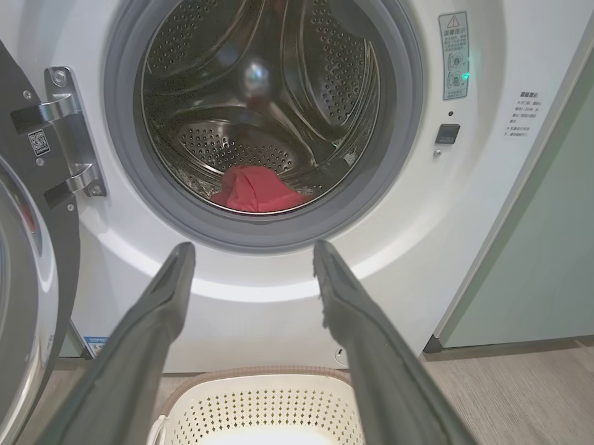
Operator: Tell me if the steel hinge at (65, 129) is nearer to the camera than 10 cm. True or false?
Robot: false
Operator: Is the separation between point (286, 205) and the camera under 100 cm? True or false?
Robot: true
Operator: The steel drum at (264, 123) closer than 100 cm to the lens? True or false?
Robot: true
